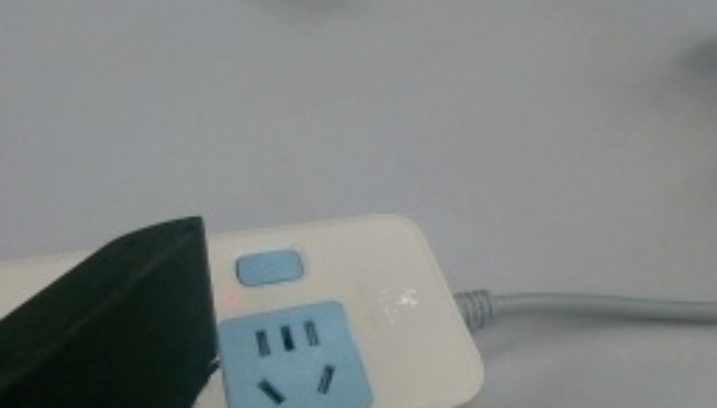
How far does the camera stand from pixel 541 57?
0.346 m

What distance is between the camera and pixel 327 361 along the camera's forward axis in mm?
167

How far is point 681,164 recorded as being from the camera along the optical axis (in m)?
0.291

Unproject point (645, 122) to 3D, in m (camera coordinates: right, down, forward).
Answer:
(0.157, -0.045, 0.313)

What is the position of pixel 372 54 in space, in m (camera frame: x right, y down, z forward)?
(0.009, -0.079, 0.325)

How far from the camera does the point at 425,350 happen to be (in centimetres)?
17.1

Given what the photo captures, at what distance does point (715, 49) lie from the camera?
0.384 meters

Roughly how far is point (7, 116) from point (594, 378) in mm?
245

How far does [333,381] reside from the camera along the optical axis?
16.3 centimetres

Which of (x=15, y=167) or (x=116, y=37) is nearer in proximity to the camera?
(x=15, y=167)

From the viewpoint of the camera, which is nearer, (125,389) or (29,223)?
(125,389)

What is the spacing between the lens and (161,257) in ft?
0.262

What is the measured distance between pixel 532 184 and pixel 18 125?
21.1 centimetres

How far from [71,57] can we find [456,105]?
0.580 feet

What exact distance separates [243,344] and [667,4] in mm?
408

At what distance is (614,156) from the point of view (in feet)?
0.950

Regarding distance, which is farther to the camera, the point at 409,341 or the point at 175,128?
the point at 175,128
